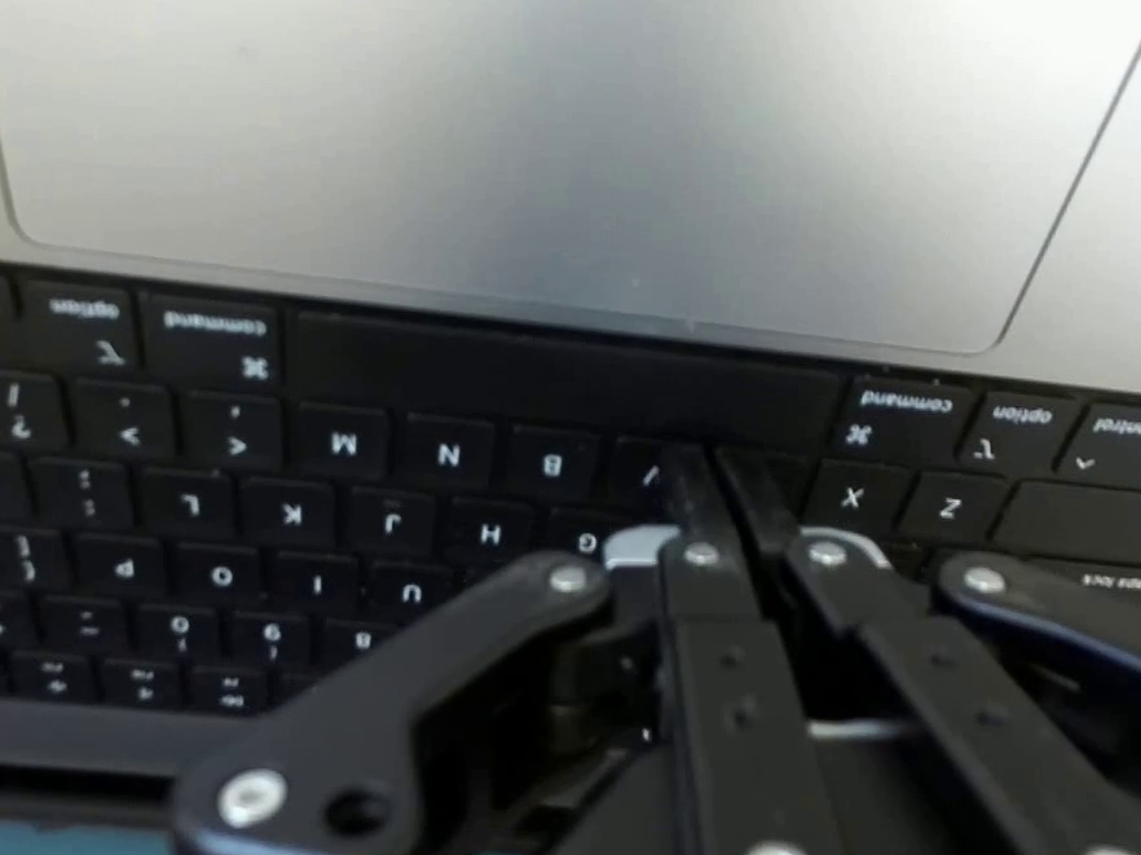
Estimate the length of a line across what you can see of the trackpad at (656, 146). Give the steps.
Actual size ≈ 16.0 cm
Opposite edges: (1, 146), (1088, 146)
Size in pixels = 1088 − 1 = 1087 px
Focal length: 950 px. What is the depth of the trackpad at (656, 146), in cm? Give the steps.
Depth = focal length × actual size ÷ size in pixels = 950 × 16.0 ÷ 1087 = 14.0 cm
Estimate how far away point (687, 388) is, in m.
0.165
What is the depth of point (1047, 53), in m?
0.133
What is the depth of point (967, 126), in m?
0.139
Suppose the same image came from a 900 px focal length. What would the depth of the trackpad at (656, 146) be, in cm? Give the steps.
Depth = focal length × actual size ÷ size in pixels = 900 × 16.0 ÷ 1087 = 13.2 cm
